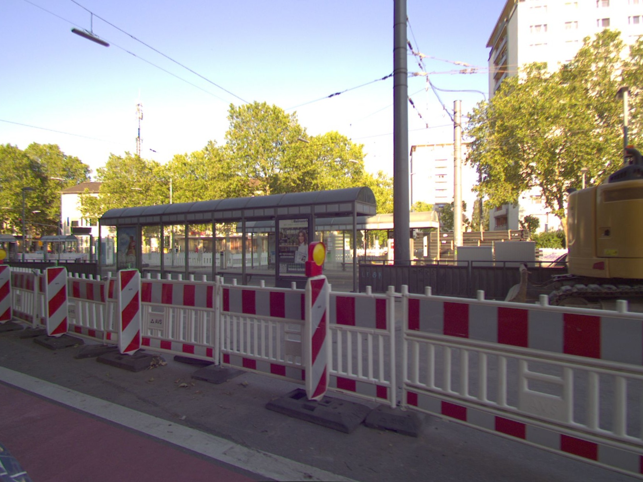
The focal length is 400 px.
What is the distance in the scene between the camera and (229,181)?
1799 inches

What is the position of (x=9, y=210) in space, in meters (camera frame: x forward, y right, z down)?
(70.71, -56.89, -5.40)

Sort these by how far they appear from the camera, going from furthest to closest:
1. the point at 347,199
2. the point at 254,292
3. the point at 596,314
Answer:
the point at 254,292 > the point at 347,199 > the point at 596,314

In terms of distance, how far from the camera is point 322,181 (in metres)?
46.0

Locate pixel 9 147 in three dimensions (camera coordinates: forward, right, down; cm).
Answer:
(7387, -5960, -1731)

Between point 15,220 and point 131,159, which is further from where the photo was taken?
point 15,220

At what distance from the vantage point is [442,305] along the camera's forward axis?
9021 mm

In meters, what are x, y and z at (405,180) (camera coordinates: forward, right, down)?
(10.62, 2.19, -1.53)

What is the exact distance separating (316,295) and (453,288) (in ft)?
11.8

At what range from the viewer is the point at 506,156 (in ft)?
117

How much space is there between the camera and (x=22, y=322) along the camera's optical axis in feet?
24.6

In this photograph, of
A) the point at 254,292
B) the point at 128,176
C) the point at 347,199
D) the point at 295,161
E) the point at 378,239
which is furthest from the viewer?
the point at 128,176

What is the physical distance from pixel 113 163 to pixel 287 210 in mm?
59960

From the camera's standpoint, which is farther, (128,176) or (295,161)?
(128,176)

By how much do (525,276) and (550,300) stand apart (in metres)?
1.51

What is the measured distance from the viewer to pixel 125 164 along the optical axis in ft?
203

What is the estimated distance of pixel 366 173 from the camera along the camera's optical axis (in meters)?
56.9

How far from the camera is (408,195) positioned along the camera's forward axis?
10.7 m

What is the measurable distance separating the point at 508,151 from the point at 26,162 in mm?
83616

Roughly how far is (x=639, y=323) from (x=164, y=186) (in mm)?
65529

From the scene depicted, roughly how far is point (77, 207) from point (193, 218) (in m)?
60.3

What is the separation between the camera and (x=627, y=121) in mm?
8458

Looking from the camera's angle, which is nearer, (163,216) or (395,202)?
(395,202)
